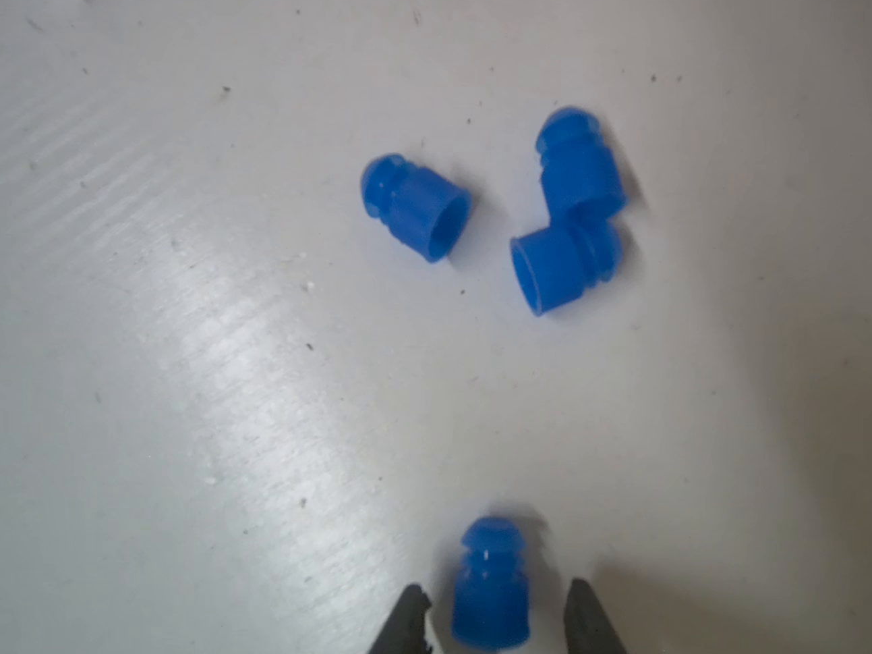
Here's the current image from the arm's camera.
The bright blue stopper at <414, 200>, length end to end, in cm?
Best guess, 2.3 centimeters.
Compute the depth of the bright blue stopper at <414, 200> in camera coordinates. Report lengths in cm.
About 9.1 centimeters.
